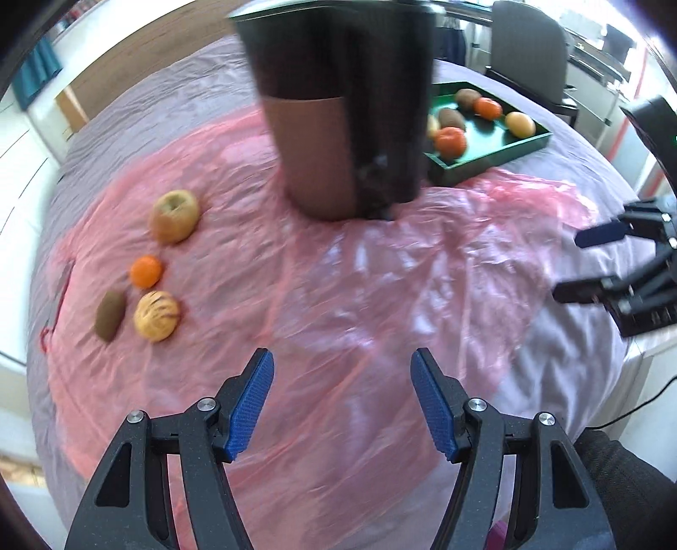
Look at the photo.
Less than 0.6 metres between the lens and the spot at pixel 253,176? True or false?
true
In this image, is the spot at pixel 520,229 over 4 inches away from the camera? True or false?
true
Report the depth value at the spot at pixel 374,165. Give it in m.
around 0.199 metres
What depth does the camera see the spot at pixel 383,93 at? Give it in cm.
around 10.5 centimetres
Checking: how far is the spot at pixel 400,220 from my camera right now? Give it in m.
around 0.248 metres
